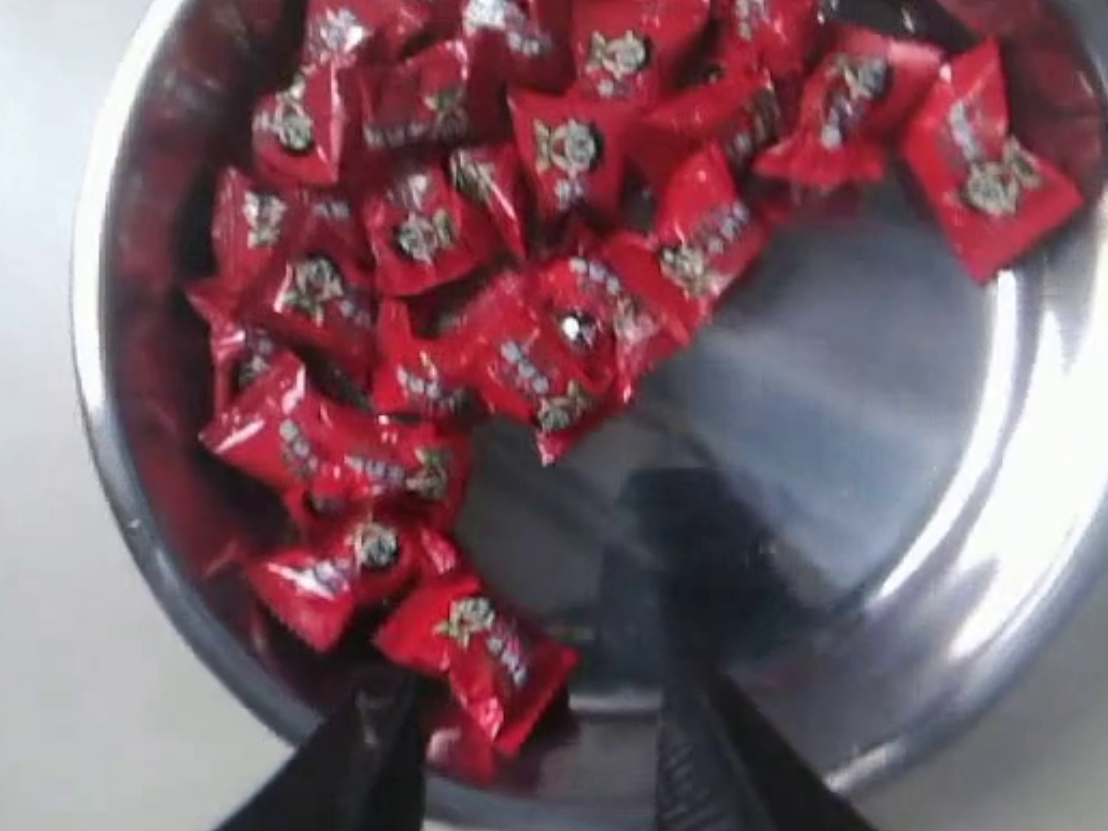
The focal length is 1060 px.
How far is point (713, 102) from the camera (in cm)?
23.7
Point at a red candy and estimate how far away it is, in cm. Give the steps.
Pixel: (997, 199)
Opposite edges: (940, 83), (1031, 246)
Size in the image = √((1031 − 940)² + (246 − 83)²) = 187 px
Actual size ≈ 4.1 cm
Distance from the camera = focal length × actual size / size in the image = 1060 × 4.1 / 187 = 23.2 cm
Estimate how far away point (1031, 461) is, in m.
0.23
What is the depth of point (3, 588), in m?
0.28
